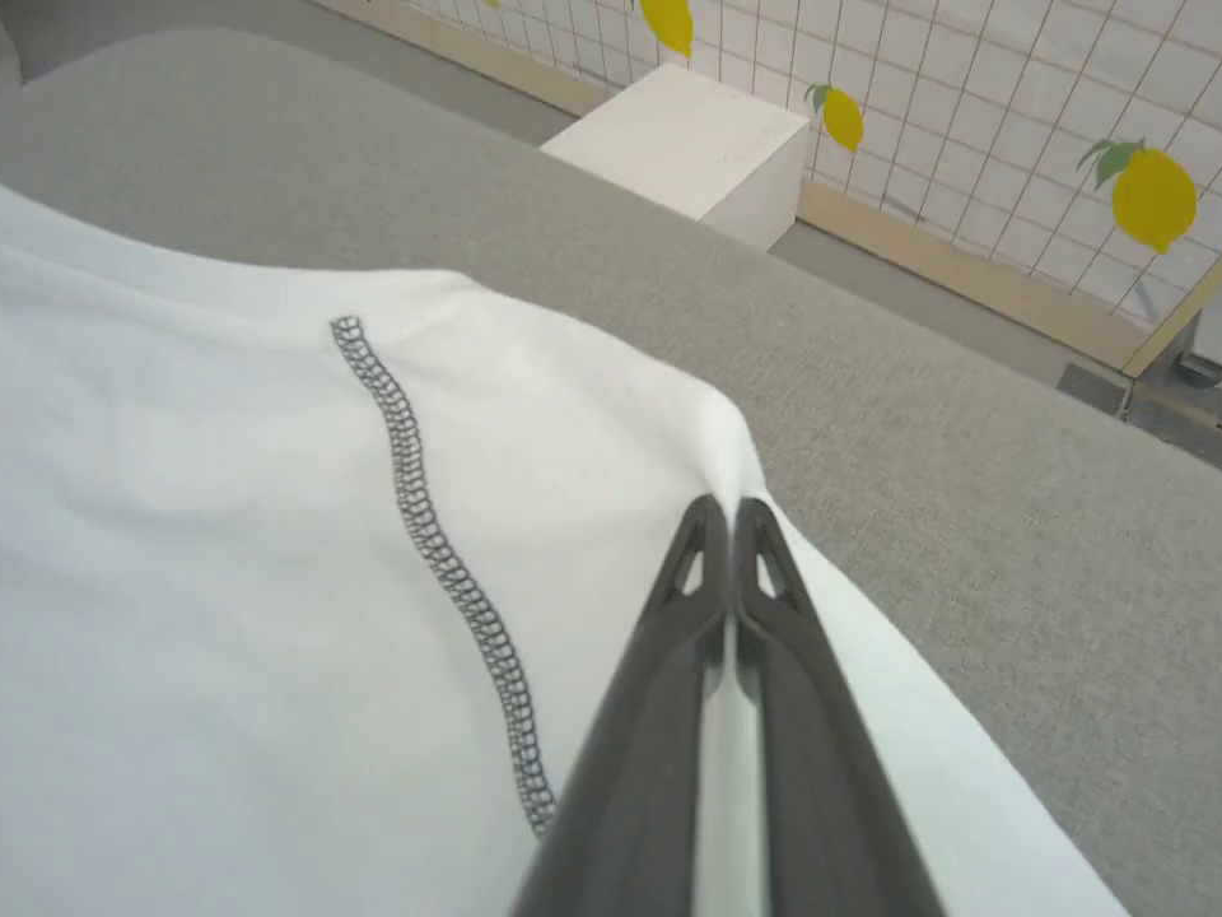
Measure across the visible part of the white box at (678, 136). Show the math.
Physical span ≈ 26.4 cm
Endpoints: (605, 103), (798, 192)
Span in the image = √((798 − 605)² + (192 − 103)²) = 213 px
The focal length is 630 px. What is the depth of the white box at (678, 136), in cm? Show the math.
Depth = focal length × physical span / span in the image = 630 × 26.4 / 213 = 78.1 cm
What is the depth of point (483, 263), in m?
0.293
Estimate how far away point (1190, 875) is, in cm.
17.0
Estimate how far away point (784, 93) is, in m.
0.753
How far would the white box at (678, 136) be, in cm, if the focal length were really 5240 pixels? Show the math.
Depth = focal length × physical span / span in the image = 5240 × 26.4 / 213 = 649.5 cm
